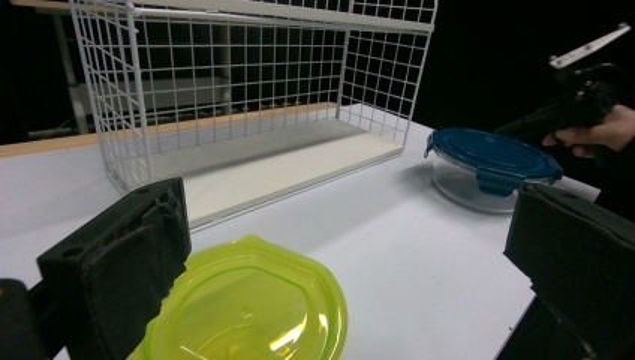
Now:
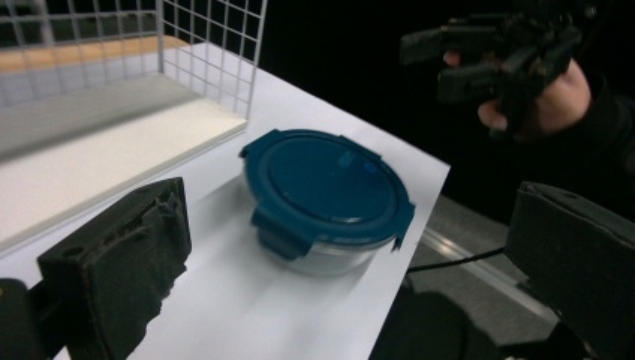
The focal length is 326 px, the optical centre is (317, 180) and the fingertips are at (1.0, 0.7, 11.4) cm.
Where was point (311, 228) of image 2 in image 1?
[484, 165]
